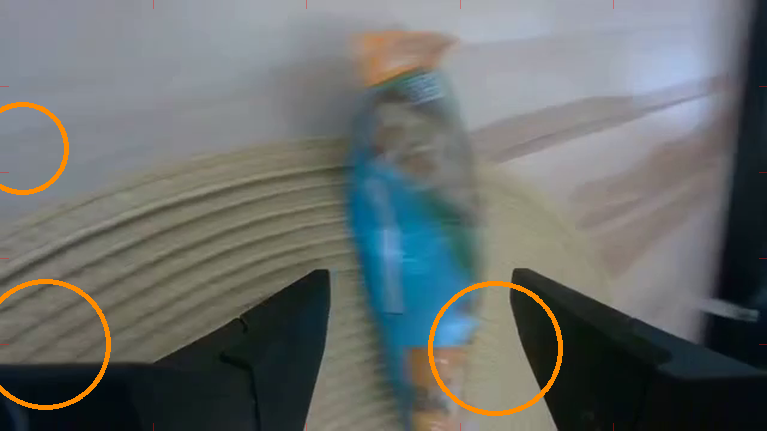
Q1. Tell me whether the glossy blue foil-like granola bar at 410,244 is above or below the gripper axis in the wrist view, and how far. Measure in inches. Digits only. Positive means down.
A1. -0.3

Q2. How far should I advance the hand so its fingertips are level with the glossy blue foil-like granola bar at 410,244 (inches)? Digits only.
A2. 0.3

